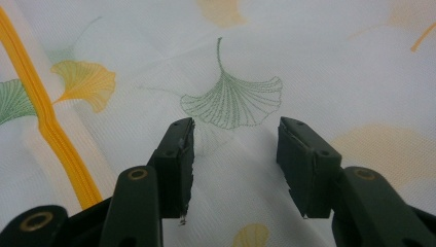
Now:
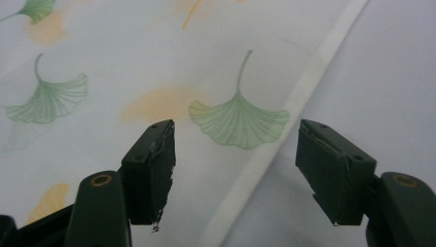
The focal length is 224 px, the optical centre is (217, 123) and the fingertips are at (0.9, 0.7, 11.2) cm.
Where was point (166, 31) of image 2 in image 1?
[379, 45]
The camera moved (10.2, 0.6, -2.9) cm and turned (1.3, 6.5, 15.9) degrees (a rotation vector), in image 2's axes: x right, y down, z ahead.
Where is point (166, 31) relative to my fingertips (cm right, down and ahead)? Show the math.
Match in image 1: (379, 45)
Lens distortion: small
With the camera's turn undone = (379, 45) rotated by (-1.3, -6.5, -15.9) degrees = (318, 21)
Parallax in x = 318 - 166 = 152 px
Pixels from centre = 318 - 217 = 101 px
Depth = (focal length * move right - pixels from centre * move ahead) / parallax = (224 * 10.2 - 101 * (-2.9)) / 152 = (2284.8 - (-292.9)) / 152 = 2577.7 / 152 = 17.0 cm
Right of the camera = (x - centre x) * depth / focal length = (166 - 217) * 17.0 / 224 = -3.9 cm
Down from the camera = (y - centre y) * depth / focal length = (31 - 123) * 17.0 / 224 = -7.0 cm
From the fingertips = (right, down, depth) - fingertips = (-3.9, -7.0, 17.0) - (0.9, 0.7, 11.2) = (-4.8, -7.7, 5.8) cm
Between the fingers? no
